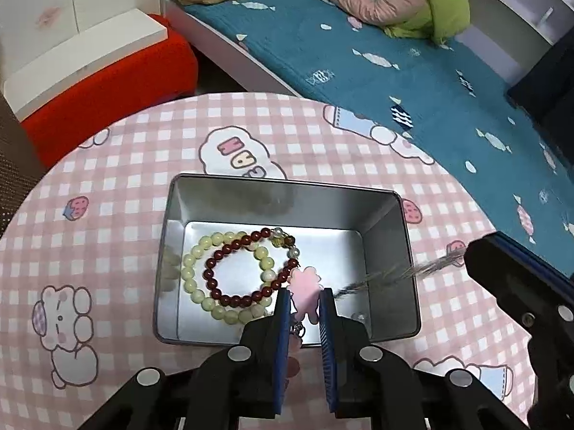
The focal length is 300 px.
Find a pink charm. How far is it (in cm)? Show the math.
Location: (304, 287)
Edges: (302, 320), (306, 267)
Span in pixels = √((306 - 302)² + (320 - 267)²) = 53 px
True span ≈ 2.2 cm
Depth = focal length × true span / span in pixels = 300 × 2.2 / 53 = 12.5 cm
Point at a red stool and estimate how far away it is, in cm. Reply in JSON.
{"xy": [160, 73], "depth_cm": 86.9}
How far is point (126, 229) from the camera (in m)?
0.20
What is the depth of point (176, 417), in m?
0.06
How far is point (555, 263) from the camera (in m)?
0.70
